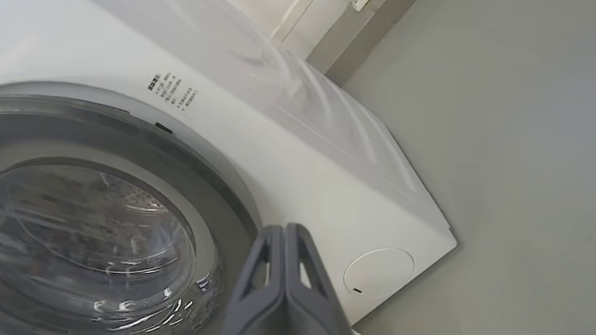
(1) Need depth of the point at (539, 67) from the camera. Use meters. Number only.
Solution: 0.633
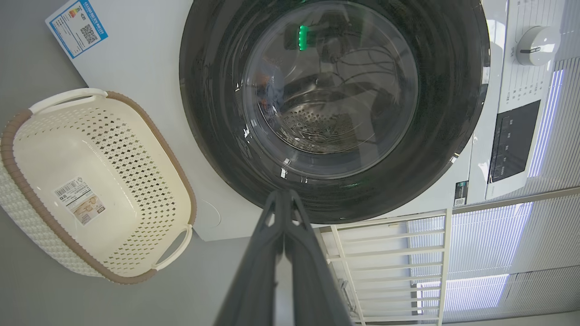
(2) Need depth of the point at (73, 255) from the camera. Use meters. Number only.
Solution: 0.262
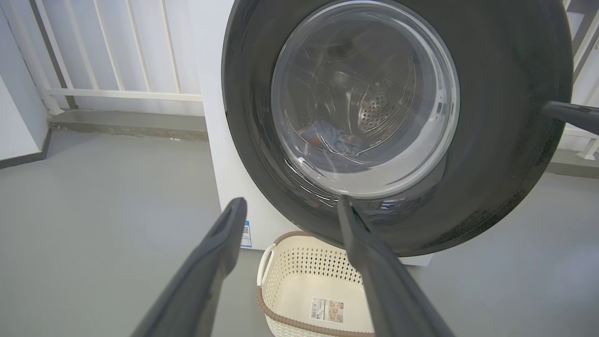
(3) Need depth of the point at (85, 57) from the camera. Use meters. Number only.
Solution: 1.110
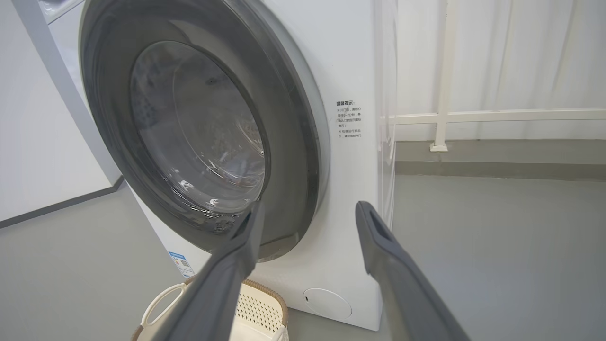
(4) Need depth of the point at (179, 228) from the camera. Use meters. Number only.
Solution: 0.472
